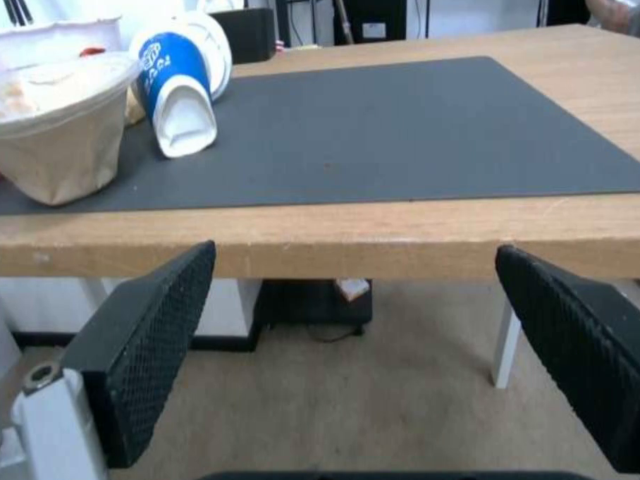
The range from the camera to the dark grey mat at (422, 131) is 290 millimetres.
The photo places the table at (408, 246) at a depth of 182 millimetres.
Of the surface at (565, 438) and the surface at (231, 400), the camera is farther from the surface at (231, 400).
The surface at (41, 108) has a depth from the camera of 335 millimetres.
The range from the camera to the surface at (416, 331) is 1175 millimetres.
